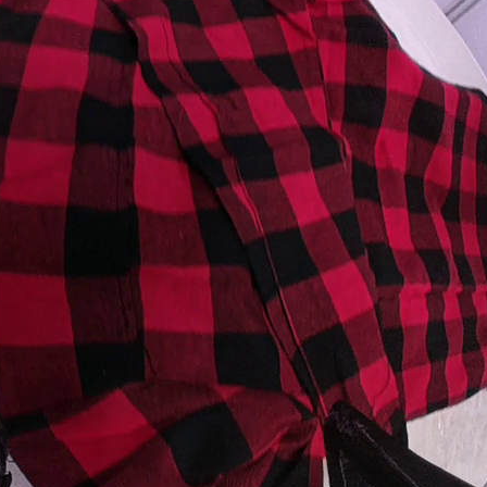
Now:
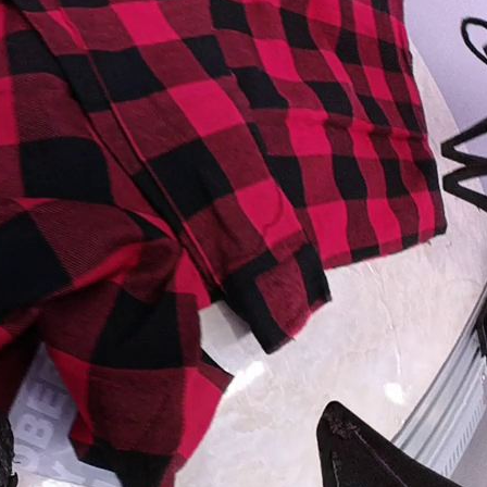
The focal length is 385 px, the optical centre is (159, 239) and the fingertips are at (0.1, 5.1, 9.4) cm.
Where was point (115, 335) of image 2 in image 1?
out of view
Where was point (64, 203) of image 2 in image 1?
[250, 393]
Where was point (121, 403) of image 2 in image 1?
out of view
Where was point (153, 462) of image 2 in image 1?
out of view
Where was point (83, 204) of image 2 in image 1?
[262, 393]
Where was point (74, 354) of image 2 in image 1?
out of view
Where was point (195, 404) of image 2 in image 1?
out of view
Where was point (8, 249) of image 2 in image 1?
[209, 431]
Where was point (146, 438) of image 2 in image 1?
out of view
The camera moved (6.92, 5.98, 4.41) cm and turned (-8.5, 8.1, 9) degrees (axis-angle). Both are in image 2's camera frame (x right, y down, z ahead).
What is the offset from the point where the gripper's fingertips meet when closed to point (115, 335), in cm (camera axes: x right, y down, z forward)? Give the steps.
In image 1: out of view, so can't triangulate
Estimated depth ≈ 15.3 cm
Right of the camera = (x - centre x) × depth / focal length = (115 - 159) × 15.3 / 385 = -1.7 cm
Down from the camera = (y - centre y) × depth / focal length = (335 - 239) × 15.3 / 385 = 3.8 cm
Offset = (right, down, depth) - fingertips = (-1.7, 3.8, 15.3) - (0.1, 5.1, 9.4) = (-1.8, -1.3, 5.9) cm
If I closed now, would that point be between the fingertips? no
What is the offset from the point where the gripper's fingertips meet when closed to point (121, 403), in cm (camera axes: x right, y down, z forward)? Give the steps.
In image 1: out of view, so can't triangulate
Estimated depth ≈ 13.7 cm
Right of the camera ≈ -1.5 cm
Down from the camera ≈ 6.2 cm
Offset = (right, down, depth) - fingertips = (-1.5, 6.2, 13.7) - (0.1, 5.1, 9.4) = (-1.6, 1.1, 4.3) cm
If I closed now, would that point be between the fingertips? no
